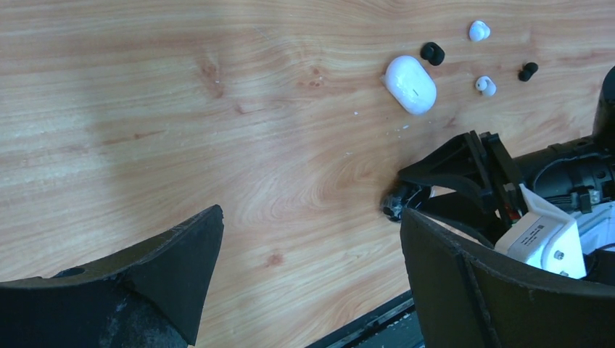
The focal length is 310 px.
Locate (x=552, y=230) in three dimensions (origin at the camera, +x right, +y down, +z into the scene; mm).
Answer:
(156, 35, 201)

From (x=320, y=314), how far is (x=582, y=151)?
28.3 centimetres

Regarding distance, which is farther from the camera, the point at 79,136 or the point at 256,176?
the point at 256,176

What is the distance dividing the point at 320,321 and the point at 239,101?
0.807ft

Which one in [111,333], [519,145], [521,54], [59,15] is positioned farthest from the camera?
[519,145]

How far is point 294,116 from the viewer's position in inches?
10.94

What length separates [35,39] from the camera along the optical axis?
7.29 inches

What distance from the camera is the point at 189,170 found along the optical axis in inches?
9.58

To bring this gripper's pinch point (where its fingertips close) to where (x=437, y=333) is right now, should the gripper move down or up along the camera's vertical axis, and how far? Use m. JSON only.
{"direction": "down", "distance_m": 0.034}

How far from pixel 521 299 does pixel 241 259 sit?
0.808ft

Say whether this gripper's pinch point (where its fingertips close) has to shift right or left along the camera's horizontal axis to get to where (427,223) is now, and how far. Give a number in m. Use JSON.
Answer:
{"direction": "right", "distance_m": 0.045}

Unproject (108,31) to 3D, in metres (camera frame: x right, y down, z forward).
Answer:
(-0.133, -0.094, 0.201)

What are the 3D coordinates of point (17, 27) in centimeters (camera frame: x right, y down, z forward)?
(-17.2, -8.7, 18.1)

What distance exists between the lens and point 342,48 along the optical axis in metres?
0.288

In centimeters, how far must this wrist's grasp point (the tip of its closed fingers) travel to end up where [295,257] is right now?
17.2

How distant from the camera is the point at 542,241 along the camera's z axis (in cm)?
20.0

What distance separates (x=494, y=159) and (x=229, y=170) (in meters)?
0.232

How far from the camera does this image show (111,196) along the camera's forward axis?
22.0cm

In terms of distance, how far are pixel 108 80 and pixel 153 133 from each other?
0.142 feet

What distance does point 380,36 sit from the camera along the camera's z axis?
305 mm

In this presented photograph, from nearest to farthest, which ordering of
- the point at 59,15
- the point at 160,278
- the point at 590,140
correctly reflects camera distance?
the point at 160,278 < the point at 59,15 < the point at 590,140

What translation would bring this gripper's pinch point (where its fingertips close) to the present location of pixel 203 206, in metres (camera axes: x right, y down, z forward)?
(-0.088, 0.007, 0.105)

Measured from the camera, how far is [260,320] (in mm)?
303

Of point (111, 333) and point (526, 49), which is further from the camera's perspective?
point (526, 49)

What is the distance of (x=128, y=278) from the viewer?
7.2cm

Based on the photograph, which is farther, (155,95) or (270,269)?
(270,269)

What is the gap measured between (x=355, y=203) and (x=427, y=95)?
5.24 inches
